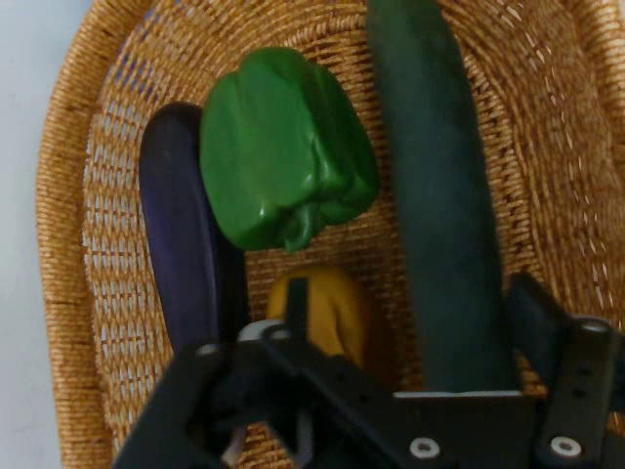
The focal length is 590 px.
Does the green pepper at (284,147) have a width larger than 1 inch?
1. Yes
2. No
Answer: 1.
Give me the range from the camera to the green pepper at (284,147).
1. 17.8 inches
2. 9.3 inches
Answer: 2.
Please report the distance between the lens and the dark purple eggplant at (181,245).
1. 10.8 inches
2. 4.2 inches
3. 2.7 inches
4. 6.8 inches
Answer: 1.
